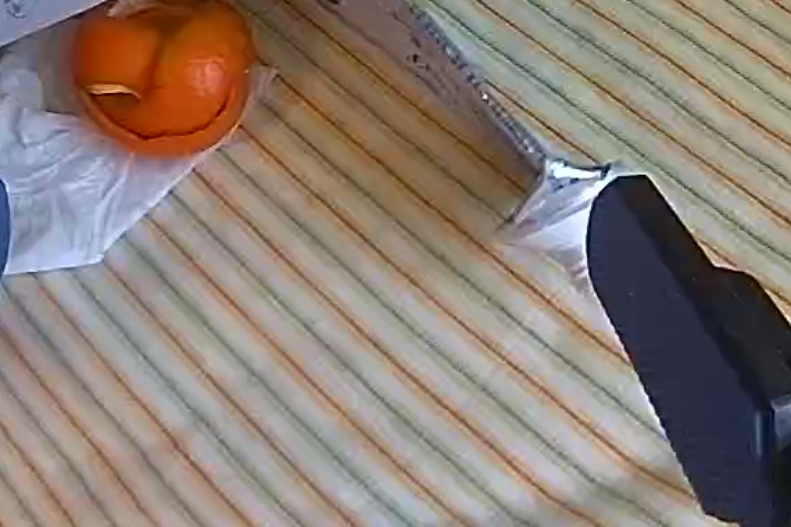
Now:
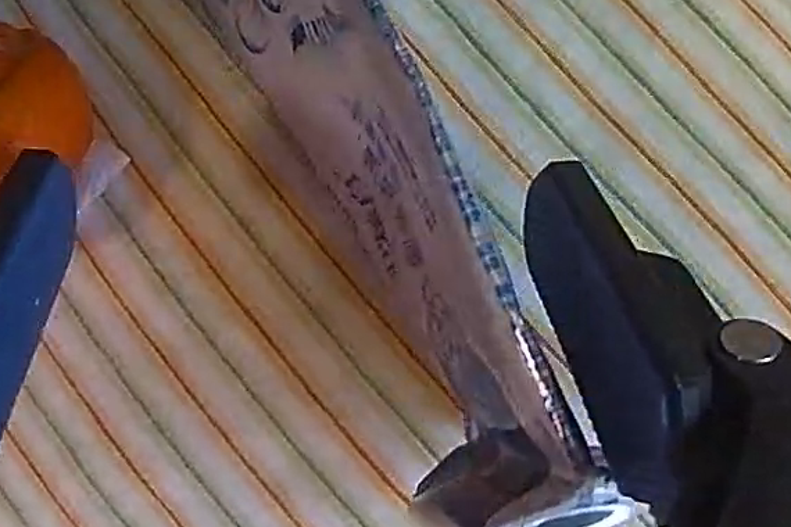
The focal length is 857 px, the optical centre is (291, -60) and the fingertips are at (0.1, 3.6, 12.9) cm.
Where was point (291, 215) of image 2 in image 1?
[391, 89]
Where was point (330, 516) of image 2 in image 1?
[453, 287]
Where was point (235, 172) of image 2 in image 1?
[349, 70]
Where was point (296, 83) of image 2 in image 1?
[364, 14]
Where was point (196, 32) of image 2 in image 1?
out of view
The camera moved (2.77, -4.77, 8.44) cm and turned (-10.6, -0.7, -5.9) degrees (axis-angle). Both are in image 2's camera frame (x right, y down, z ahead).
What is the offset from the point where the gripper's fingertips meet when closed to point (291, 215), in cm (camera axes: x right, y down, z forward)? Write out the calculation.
Match in image 1: (391, 89)
Lens distortion: small
Corrected for the turn = (391, 89) rotated by (10.6, 0.7, 5.9) degrees = (392, -61)
Disparity in y = -61 − 215 = -276 px
Pixels from centre = -61 − (-60) = -1 px
Depth = (focal length × move down − pixels from centre × move ahead) / disparity = (857 × (-4.77) − (-1) × 8.44) / (-276) = (-4087.89 − (-8.44)) / (-276) = -4079.45 / (-276) = 14.8 cm
Right of the camera ≈ 0.0 cm
Down from the camera ≈ 4.9 cm
Offset = (right, down, depth) − fingertips = (0.0, 4.9, 14.8) − (0.1, 3.6, 12.9) = (-0.1, 1.3, 1.9) cm
Is that point where the fingertips would close? maybe
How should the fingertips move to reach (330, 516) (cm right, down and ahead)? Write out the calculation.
Match in image 1: (453, 287)
Lens distortion: too large to triangulate
Depth by eye ≈ 12.3 cm
Right of the camera ≈ 0.7 cm
Down from the camera ≈ 9.9 cm
Offset = (right, down, depth) − fingertips = (0.7, 9.9, 12.3) − (0.1, 3.6, 12.9) = (0.6, 6.3, -0.6) cm
Is that point where the fingertips would close? no
